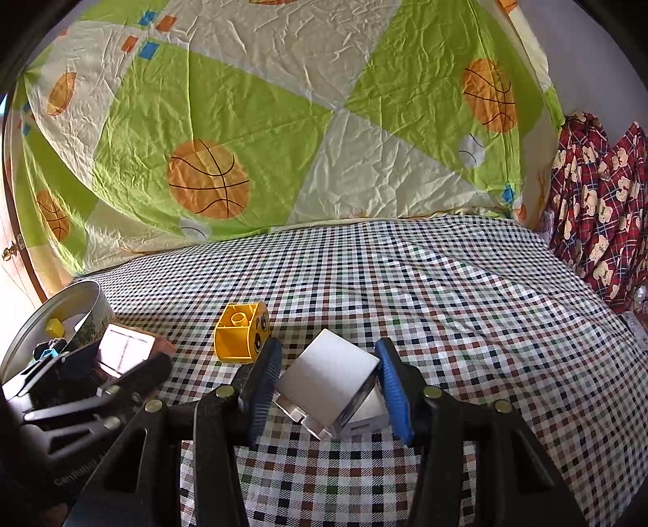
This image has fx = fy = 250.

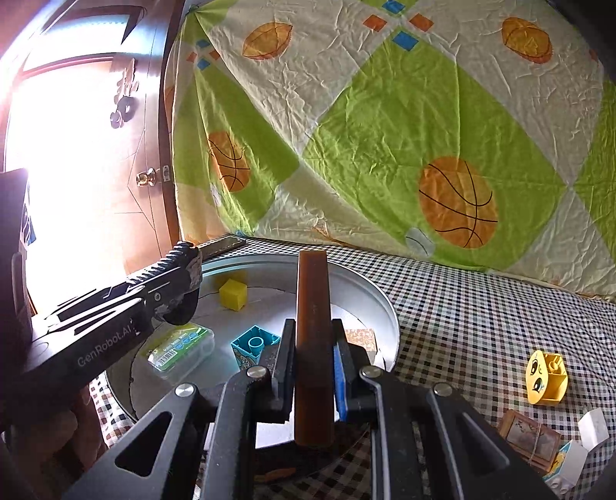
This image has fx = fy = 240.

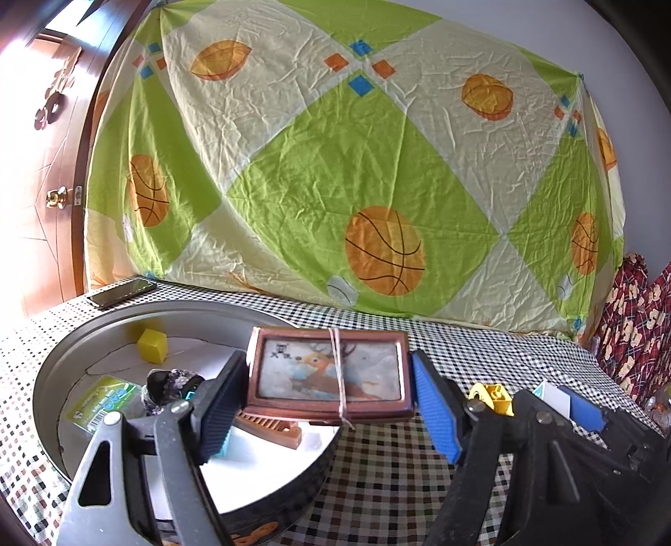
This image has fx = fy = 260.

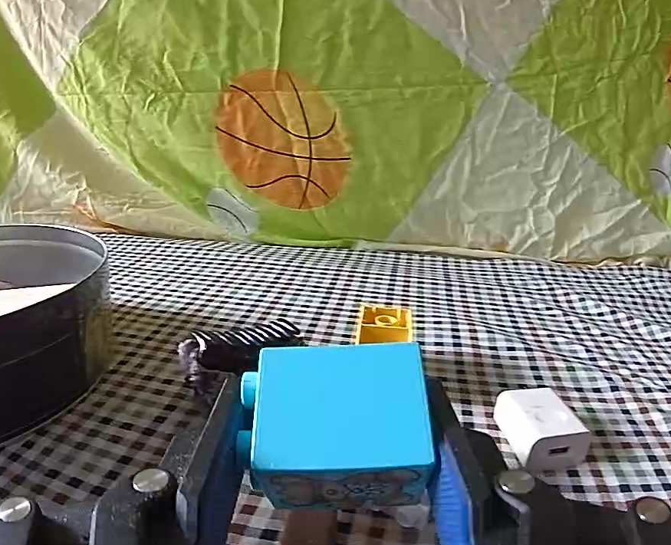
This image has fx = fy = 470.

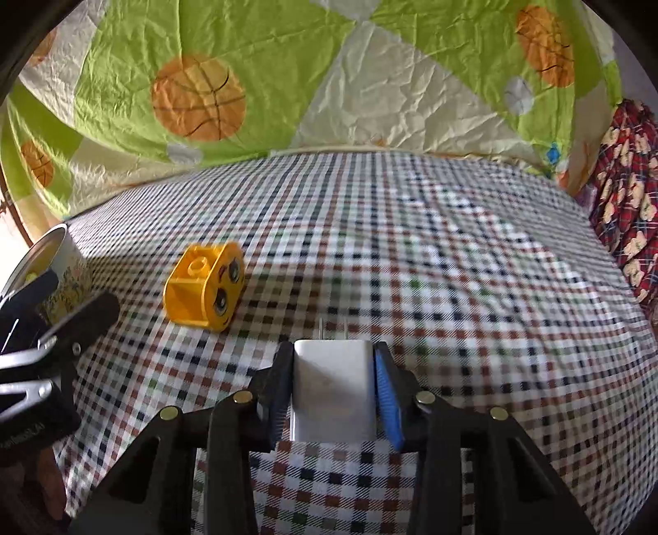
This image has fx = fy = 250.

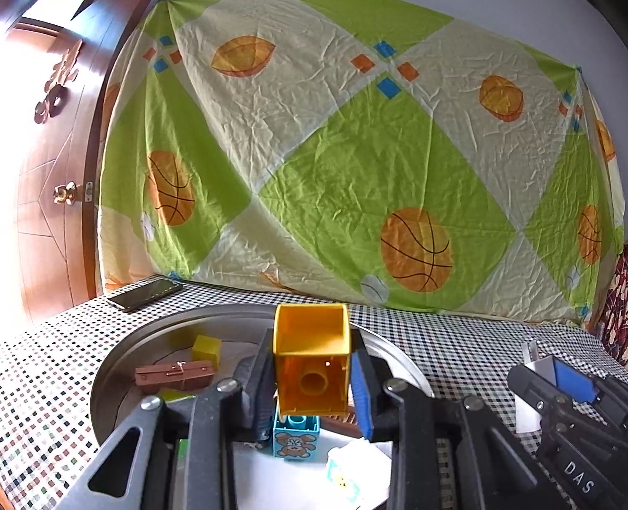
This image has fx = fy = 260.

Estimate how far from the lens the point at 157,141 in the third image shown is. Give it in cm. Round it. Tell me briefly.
Estimated at 40 centimetres.
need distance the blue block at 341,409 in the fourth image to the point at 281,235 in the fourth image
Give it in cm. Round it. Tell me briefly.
The distance is about 48 centimetres.
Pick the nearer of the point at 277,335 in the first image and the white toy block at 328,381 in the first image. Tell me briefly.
Looks like the white toy block at 328,381 in the first image.
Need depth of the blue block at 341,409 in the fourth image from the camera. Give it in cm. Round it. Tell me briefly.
Somewhere near 10 centimetres.
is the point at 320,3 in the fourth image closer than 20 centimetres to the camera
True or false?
false
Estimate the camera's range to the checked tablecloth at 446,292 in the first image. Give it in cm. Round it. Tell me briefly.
About 26 centimetres.
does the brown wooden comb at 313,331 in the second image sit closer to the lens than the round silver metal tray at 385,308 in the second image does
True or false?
true
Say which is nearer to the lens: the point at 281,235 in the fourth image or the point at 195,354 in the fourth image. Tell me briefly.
the point at 195,354 in the fourth image
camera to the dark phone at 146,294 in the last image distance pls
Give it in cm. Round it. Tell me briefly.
About 41 centimetres.
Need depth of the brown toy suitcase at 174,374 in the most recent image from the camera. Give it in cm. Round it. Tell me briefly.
The depth is 18 centimetres.
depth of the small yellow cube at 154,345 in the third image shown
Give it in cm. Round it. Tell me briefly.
Roughly 23 centimetres.
